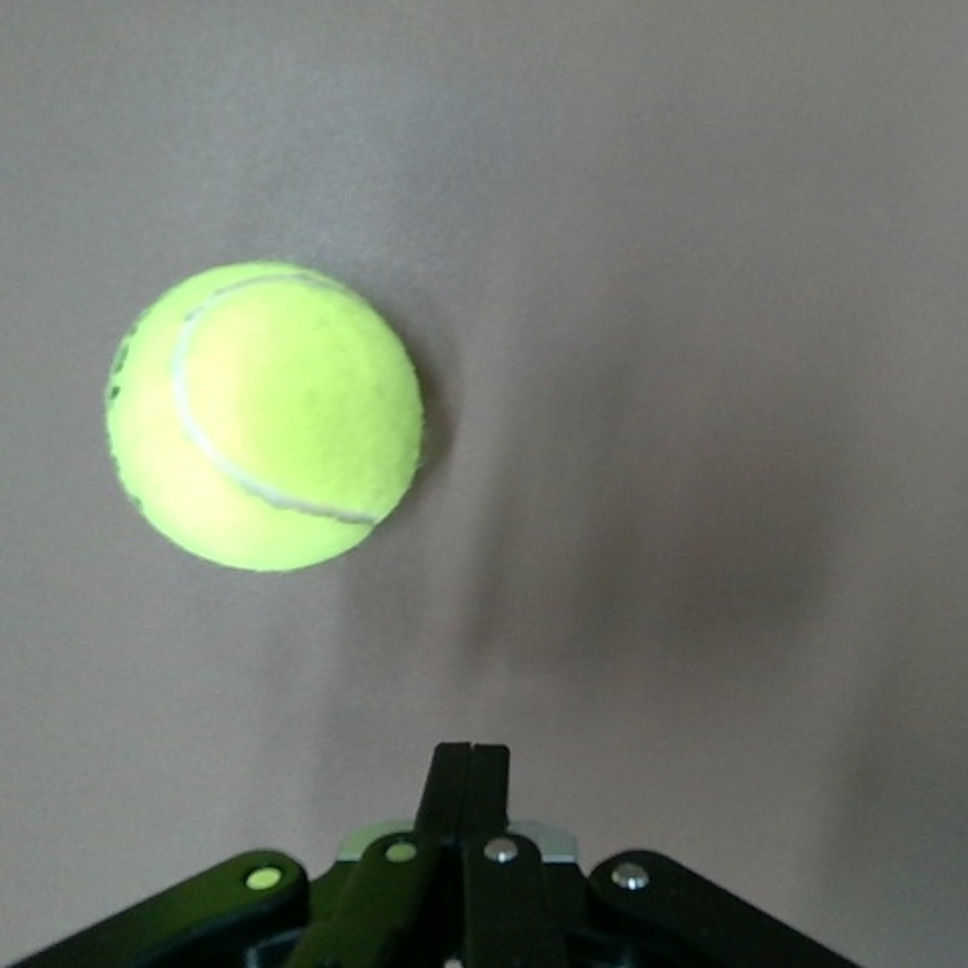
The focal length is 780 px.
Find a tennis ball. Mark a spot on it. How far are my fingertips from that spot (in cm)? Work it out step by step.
Where the fingertips would meet: at (469, 788), depth ≈ 16.4 cm
Tennis ball: at (263, 408), depth ≈ 15.0 cm
Forward = object depth - fingertip depth = 15.0 - 16.4 = -1.4 cm
Right of the fingertips ≈ -3.9 cm
Down from the fingertips ≈ -7.8 cm
Straight-line distance = √(forward² + right² + down²) = √((-1.4)² + (-3.9)² + (-7.8)²) = 8.8 cm
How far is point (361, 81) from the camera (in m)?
0.192
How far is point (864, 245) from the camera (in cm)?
20.7
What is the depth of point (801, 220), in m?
0.205
